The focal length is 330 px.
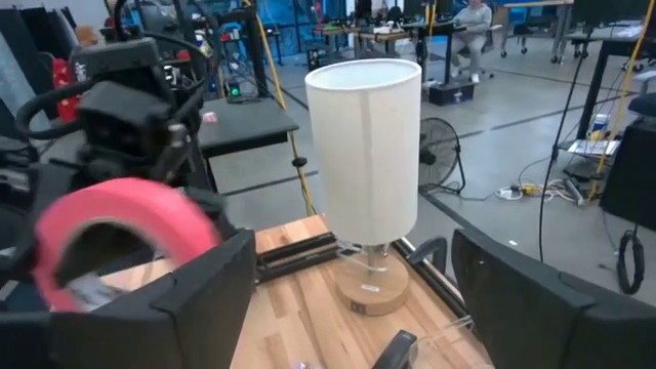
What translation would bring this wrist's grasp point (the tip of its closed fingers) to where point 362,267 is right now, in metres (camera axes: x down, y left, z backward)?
(0.142, -0.063, -0.553)

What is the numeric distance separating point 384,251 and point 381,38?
177.90 inches

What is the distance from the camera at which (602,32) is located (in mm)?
2266

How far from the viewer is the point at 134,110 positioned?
9.87 inches

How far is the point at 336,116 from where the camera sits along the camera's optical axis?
0.416 metres

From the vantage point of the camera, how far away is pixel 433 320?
58.2 centimetres

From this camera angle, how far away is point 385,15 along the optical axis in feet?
16.394

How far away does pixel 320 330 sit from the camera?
1.916ft

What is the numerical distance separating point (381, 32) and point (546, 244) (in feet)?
12.209

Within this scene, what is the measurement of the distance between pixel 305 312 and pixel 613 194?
2367mm

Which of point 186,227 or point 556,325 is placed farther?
point 186,227

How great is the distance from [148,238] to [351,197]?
0.315 meters

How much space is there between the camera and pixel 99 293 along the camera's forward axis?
233mm

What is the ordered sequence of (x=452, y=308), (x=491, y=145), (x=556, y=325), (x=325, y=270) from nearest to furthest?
1. (x=556, y=325)
2. (x=452, y=308)
3. (x=325, y=270)
4. (x=491, y=145)

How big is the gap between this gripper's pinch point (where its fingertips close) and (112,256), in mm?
205

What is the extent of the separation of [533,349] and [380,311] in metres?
0.559

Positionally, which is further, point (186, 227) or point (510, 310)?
point (186, 227)

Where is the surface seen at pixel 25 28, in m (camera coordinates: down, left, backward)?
(-2.222, 4.211, -4.622)

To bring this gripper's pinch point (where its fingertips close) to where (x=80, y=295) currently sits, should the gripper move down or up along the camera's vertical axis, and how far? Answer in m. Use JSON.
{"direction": "down", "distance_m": 0.055}

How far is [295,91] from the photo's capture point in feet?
16.440

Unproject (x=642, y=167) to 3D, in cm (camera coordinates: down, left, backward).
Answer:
(-10.9, -181.9, -188.8)

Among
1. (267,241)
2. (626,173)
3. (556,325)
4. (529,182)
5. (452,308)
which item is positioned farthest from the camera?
(529,182)

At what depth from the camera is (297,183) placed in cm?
290.2

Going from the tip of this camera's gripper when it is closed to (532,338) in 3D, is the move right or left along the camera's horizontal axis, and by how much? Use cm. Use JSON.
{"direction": "right", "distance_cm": 3.4}

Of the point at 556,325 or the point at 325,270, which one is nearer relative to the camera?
the point at 556,325

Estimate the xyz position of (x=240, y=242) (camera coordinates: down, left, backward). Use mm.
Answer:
(16, 24, -93)

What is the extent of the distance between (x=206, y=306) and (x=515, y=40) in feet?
26.490
